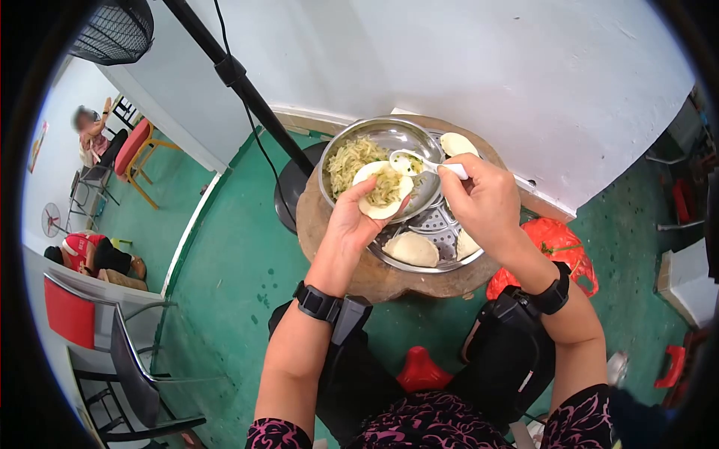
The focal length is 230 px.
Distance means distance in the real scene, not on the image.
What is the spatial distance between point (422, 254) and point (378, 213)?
0.354 feet

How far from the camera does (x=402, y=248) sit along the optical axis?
37.0 cm

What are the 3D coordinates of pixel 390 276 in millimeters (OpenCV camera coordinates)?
(27, 84, 380)

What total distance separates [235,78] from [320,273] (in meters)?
0.410

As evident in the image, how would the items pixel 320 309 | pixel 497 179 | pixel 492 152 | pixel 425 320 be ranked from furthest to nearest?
pixel 425 320, pixel 492 152, pixel 320 309, pixel 497 179

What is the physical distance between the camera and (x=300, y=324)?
0.266 meters

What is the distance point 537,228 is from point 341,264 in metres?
0.705

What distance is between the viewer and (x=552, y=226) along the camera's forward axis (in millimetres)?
644

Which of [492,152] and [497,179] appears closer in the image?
[497,179]

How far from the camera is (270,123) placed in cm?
48.9

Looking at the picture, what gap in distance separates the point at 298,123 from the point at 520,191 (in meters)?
0.927

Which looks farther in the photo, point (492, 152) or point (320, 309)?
point (492, 152)

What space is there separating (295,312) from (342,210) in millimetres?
147

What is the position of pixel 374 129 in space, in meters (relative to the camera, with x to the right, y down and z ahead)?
(0.000, -0.210, 0.469)

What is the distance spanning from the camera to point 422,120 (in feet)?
1.551

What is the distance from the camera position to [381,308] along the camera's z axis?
0.715 metres

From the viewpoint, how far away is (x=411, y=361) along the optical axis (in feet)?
1.904

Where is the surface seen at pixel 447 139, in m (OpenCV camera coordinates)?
(0.148, -0.176, 0.429)

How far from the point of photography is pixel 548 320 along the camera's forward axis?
8.18 inches

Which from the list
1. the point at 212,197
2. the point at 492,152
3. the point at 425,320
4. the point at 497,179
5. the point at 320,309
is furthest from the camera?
the point at 212,197

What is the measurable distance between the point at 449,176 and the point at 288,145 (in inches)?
20.52

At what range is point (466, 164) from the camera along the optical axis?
0.651ft
